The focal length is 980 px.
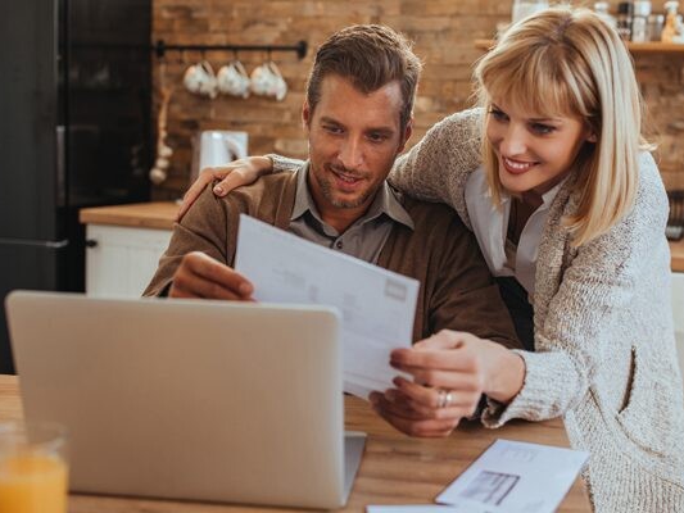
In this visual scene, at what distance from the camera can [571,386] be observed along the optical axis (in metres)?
1.37

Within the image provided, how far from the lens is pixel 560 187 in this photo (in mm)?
1618

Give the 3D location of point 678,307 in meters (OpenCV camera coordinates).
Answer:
(0.92, 0.14, 2.63)

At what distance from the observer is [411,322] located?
1.06 m

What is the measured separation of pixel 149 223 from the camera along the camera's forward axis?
3.22 metres

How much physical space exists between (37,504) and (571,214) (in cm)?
97

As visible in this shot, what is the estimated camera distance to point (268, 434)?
103cm

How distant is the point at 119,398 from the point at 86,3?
2.61 m

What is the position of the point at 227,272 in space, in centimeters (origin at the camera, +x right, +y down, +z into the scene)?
(-14, 2, 121)

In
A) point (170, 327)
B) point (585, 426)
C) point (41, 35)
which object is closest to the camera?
point (170, 327)

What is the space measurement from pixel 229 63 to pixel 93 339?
2859 mm

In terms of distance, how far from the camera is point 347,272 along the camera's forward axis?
1.04m

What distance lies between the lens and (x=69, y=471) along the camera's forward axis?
1.09 m

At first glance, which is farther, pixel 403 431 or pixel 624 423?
pixel 624 423

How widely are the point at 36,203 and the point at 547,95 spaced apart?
225 cm

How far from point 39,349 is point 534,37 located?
35.6 inches

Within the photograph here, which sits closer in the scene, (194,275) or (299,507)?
(299,507)

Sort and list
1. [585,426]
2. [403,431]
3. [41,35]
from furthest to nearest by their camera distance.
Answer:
[41,35]
[585,426]
[403,431]

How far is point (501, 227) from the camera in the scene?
1776mm

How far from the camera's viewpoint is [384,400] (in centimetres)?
126

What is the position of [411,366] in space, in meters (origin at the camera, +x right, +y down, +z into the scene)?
(0.08, 0.13, 1.14)

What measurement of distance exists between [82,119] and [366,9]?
107 cm
